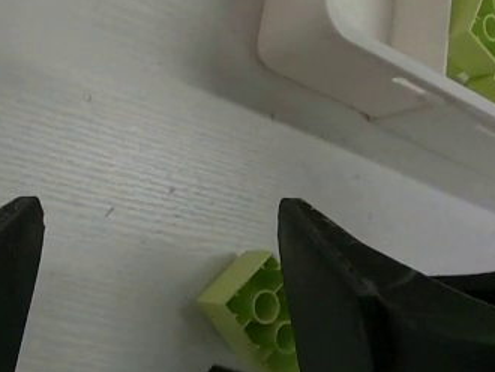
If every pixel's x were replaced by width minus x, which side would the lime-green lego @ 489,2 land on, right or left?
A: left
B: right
A
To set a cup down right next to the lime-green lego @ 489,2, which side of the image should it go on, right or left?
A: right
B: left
A
